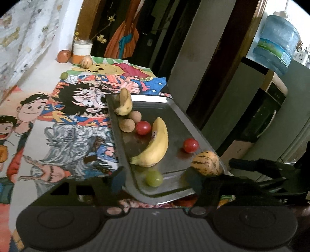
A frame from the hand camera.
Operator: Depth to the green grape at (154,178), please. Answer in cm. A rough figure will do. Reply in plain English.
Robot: The green grape at (154,178) is at a depth of 20 cm.
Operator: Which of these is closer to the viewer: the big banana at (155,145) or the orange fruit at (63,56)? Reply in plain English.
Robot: Looking at the big banana at (155,145) and the orange fruit at (63,56), the camera sits closer to the big banana.
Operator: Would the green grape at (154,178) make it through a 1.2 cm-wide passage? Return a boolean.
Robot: False
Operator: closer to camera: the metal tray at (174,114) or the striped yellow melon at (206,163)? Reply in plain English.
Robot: For the metal tray at (174,114) versus the striped yellow melon at (206,163), closer to the camera is the striped yellow melon.
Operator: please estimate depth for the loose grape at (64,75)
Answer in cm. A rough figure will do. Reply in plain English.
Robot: The z-distance from the camera to the loose grape at (64,75) is 35 cm.
